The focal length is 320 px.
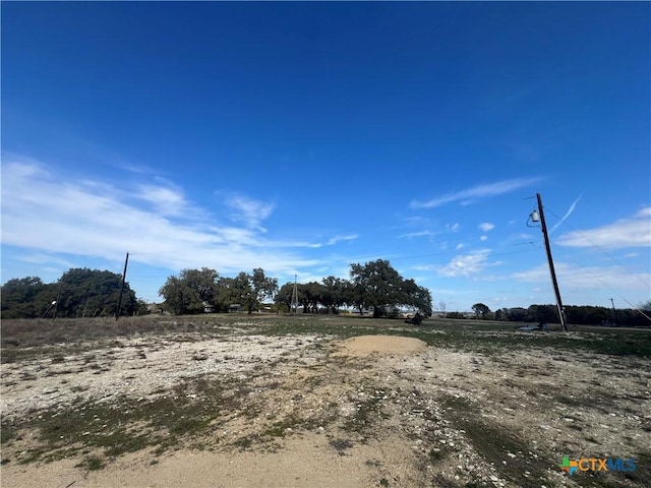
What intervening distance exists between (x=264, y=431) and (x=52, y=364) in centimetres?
1309

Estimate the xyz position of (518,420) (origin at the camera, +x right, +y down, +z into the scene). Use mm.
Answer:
(4187, 3834, 6879)

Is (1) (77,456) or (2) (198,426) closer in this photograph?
(1) (77,456)

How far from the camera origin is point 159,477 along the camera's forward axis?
5023 mm

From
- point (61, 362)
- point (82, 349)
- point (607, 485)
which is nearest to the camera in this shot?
point (607, 485)

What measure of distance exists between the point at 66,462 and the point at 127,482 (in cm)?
175

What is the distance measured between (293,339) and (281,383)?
12589 mm

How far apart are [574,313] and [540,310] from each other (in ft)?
18.9

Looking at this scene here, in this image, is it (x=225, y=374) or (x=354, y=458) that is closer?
(x=354, y=458)

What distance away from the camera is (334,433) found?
646 cm

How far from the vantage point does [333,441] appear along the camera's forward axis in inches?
240

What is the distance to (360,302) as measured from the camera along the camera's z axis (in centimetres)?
5809

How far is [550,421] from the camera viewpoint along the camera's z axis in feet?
22.2

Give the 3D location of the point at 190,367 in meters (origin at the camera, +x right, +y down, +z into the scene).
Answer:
(-5.51, 5.05, 12.94)

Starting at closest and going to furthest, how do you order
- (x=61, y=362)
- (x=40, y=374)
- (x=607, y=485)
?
(x=607, y=485) < (x=40, y=374) < (x=61, y=362)

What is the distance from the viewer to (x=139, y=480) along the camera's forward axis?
4957mm

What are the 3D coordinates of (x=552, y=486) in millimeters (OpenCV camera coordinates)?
(3261, 3480, 4543)

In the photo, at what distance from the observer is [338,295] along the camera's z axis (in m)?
69.9

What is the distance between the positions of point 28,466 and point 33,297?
8868 centimetres

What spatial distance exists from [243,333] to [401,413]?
2153 centimetres

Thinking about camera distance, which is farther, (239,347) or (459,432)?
(239,347)

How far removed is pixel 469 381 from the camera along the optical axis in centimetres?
997

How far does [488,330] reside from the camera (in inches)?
1123
